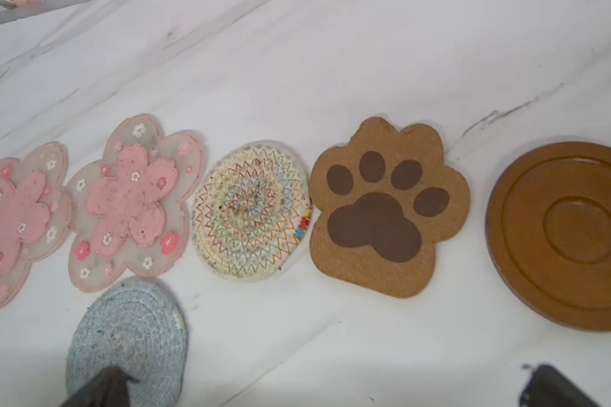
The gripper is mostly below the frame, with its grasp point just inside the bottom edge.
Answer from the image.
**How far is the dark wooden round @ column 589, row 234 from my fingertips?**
It's 0.22 m.

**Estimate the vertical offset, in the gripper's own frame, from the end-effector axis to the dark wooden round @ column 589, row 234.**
You'd move 0.06 m down.

